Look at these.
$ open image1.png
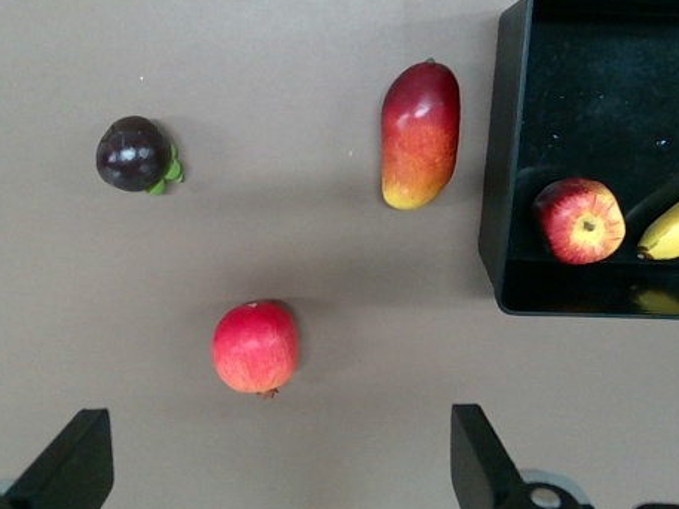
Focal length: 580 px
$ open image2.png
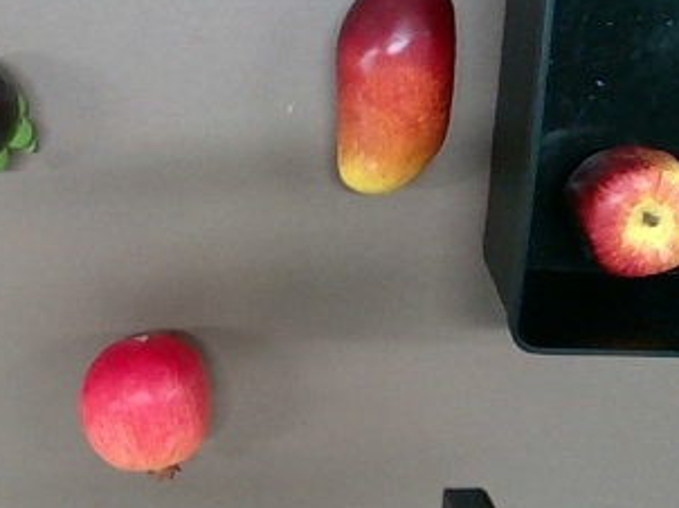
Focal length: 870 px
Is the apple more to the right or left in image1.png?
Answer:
Right
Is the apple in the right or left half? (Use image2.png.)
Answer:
Right
